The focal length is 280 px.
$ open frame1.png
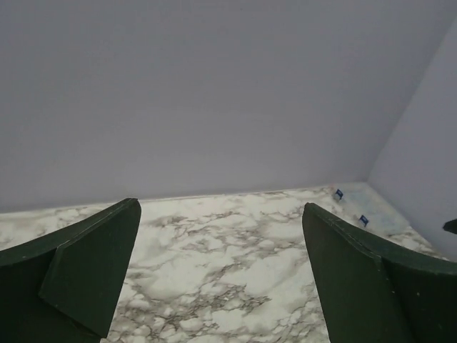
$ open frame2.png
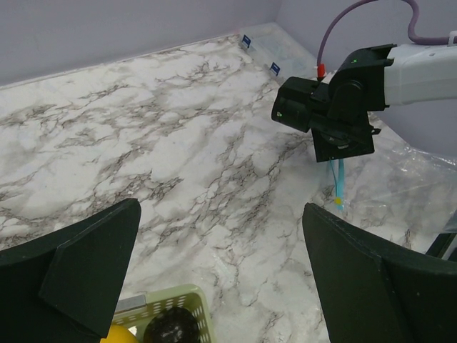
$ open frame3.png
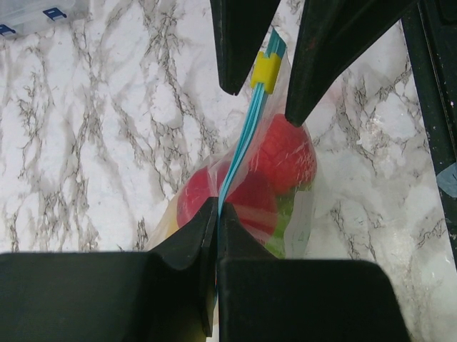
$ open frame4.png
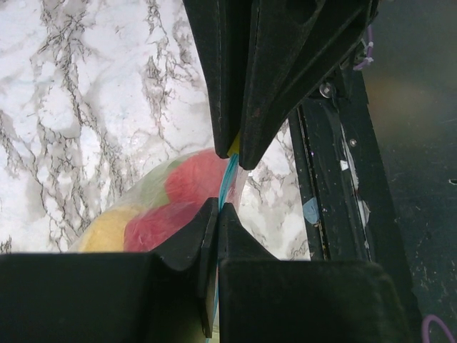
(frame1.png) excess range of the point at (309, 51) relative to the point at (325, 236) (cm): 54
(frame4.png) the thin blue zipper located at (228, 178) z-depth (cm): 14
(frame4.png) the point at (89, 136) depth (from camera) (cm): 38
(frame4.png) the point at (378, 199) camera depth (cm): 43
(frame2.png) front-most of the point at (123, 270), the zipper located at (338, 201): point at (123, 270)
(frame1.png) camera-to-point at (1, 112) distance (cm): 51
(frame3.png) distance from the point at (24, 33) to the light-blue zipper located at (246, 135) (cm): 62
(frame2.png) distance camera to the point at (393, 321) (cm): 7
